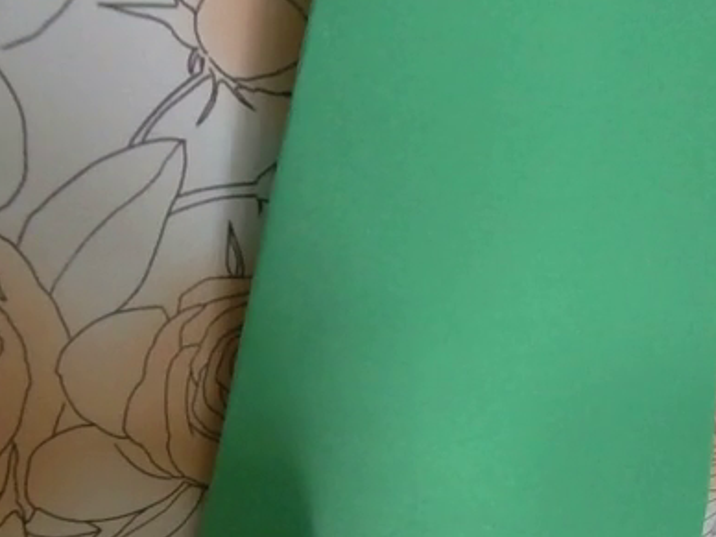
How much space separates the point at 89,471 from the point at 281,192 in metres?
0.04

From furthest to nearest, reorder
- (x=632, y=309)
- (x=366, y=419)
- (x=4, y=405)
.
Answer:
(x=632, y=309) > (x=366, y=419) > (x=4, y=405)

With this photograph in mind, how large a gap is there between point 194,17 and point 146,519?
5.3 centimetres

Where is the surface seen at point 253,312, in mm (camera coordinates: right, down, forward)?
(-12, 5, 79)

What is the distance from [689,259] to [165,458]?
0.09 metres

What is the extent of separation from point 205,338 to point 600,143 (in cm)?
6.3

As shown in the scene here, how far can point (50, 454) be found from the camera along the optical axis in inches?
2.74

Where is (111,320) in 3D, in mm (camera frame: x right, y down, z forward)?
(-25, 5, 71)

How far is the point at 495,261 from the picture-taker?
0.10m

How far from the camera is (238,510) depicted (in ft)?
0.27

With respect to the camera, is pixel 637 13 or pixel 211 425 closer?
pixel 211 425

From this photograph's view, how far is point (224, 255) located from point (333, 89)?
0.02m

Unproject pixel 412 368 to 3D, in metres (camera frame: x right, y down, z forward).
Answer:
(0.007, 0.013, 0.093)

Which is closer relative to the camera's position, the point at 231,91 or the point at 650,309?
the point at 231,91

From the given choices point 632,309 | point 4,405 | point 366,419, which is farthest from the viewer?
point 632,309

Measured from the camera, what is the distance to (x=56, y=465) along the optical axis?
70 millimetres

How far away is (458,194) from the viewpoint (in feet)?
0.30

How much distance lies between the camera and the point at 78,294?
0.07 m

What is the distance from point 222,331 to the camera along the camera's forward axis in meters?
0.08

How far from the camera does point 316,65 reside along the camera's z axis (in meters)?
0.08

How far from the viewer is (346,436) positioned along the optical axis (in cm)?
8.9

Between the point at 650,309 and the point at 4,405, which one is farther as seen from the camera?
the point at 650,309
